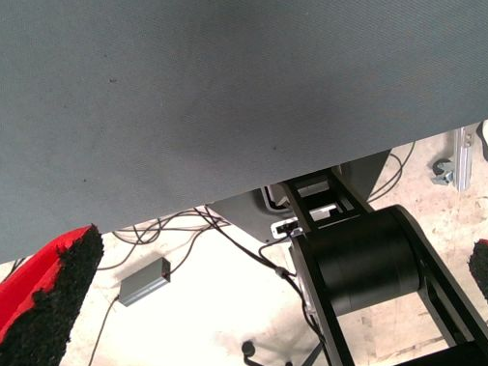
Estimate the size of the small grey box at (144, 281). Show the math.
Actual size ≈ 23.0 cm
Endpoints: (119, 297), (170, 266)
Size in the image = √((170 - 119)² + (297 - 266)²) = 60 px
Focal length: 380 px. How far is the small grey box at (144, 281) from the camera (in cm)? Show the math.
Distance from the camera = focal length · actual size / size in the image = 380 · 23.0 / 60 = 145.7 cm
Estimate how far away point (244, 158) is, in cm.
21.8
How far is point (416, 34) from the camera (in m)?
0.197
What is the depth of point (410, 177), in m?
1.397
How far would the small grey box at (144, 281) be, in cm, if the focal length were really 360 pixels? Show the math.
Distance from the camera = focal length · actual size / size in the image = 360 · 23.0 / 60 = 138.0 cm
